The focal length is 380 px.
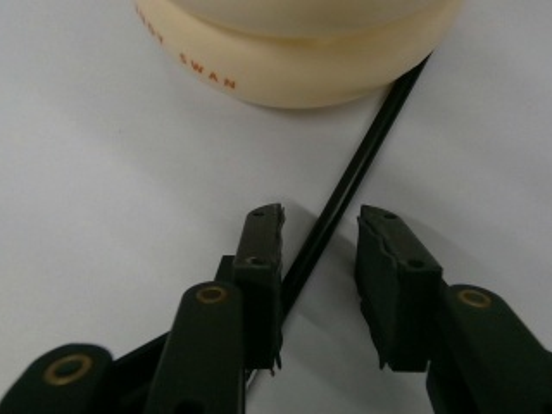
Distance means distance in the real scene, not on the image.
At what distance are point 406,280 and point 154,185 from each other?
7.9 cm

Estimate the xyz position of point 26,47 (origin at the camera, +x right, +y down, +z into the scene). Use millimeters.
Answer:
(-84, -54, 126)

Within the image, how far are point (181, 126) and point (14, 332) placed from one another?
7.7cm

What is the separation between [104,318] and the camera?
108mm

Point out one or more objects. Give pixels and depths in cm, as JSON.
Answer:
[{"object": "thin black brush handle", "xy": [357, 173], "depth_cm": 11.2}]

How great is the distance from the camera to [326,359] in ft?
0.338

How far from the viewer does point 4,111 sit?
12.2cm

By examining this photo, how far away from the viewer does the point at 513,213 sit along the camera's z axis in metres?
0.108

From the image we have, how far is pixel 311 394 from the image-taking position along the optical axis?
0.333 feet

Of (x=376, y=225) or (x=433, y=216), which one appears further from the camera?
(x=433, y=216)

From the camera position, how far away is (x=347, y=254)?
0.109m

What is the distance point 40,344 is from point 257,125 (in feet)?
0.296

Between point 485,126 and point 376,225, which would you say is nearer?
point 376,225

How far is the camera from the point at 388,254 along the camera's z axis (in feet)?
0.241

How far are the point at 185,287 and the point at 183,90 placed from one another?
62mm

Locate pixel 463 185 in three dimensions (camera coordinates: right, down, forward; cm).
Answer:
(5.6, -0.6, 11.0)

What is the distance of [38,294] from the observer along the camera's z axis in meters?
0.110
